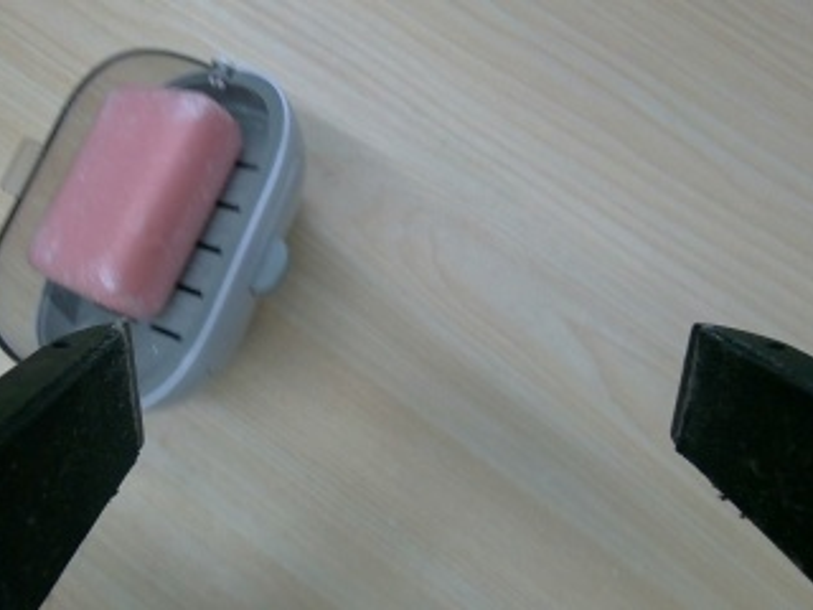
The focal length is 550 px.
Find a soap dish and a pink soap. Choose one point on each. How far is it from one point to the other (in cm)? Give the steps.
Soap dish: pixel (189, 339), depth ≈ 18.3 cm
Pink soap: pixel (146, 179), depth ≈ 17.9 cm
Difference in the image plane ≈ 5.4 cm
Depth difference = 18.3 - 17.9 = 0.4 cm
Distance = √(difference in the image plane² + depth difference²) = √(5.4² + 0.4²) = 5.4 cm
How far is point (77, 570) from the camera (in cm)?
21.8
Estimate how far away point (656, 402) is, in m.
0.231
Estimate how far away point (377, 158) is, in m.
0.247
